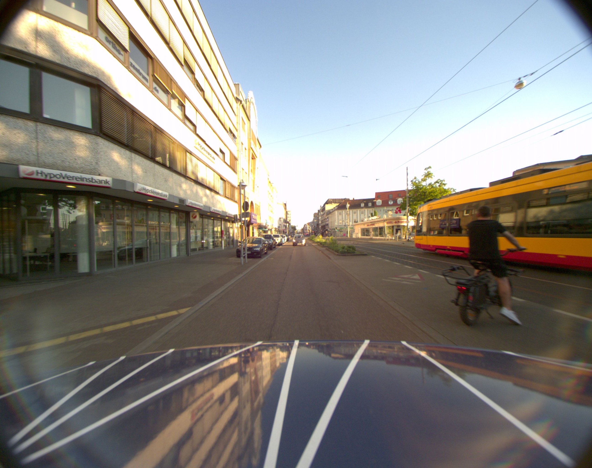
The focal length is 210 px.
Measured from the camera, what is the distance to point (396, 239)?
36263 mm

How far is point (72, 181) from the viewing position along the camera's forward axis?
6184 mm

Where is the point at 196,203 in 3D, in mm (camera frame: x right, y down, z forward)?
(-6785, -2238, 14014)

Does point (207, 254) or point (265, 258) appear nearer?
point (265, 258)

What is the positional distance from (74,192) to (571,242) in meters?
15.4

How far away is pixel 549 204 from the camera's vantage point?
7172 millimetres

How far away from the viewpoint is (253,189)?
32754 millimetres

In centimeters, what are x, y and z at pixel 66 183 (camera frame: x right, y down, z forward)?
(-680, -156, 613)

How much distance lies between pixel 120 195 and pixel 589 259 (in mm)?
14451

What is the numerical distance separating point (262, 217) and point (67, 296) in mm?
37854

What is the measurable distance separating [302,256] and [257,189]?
23.7 metres

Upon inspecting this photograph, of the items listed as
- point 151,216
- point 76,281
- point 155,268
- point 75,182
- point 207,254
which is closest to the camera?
point 75,182

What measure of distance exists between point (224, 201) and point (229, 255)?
6169mm

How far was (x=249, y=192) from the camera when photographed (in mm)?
29432

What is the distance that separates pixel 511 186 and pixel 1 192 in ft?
57.0

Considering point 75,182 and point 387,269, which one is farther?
point 387,269

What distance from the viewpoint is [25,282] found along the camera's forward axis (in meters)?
6.71

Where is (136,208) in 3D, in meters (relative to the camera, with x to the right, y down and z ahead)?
(-8.51, -1.47, 11.01)

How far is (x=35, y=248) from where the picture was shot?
10550 mm

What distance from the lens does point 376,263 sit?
10141 millimetres

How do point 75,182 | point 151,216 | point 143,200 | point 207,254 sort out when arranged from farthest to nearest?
point 207,254, point 151,216, point 143,200, point 75,182

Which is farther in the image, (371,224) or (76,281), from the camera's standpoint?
(371,224)

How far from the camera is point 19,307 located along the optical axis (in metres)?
4.86
